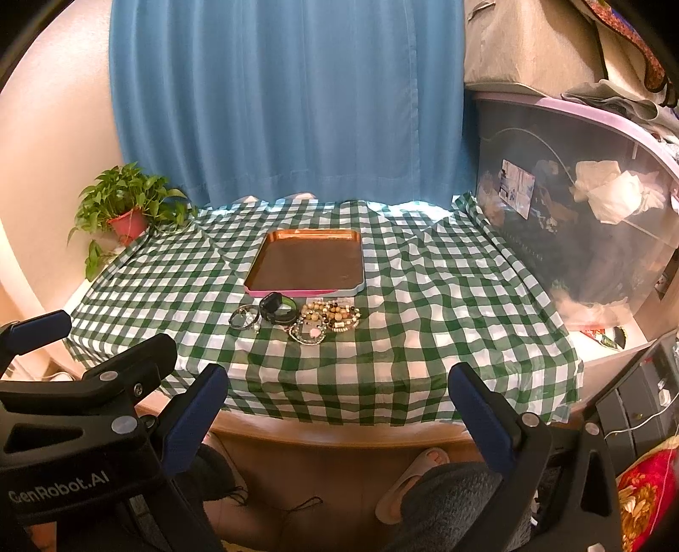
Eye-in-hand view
What's the length of the vector from the empty copper tray at pixel (312, 235) to the potted plant at pixel (125, 208)? In centimeters, please. Digits only. 67
how far away is the potted plant at pixel (125, 208) from the camera in this shot
In centimeters, please. Digits only. 64
I want to know how far pixel (499, 230) is from the pink charm at pixel (312, 332). In centimeters, please. Digits only. 59
At what distance from the camera does the pink charm at pixel (312, 332) appear? In centimeters, please. Digits only. 44
Quick one: depth of pixel (122, 324)? In centimeters, please. Digits only. 46
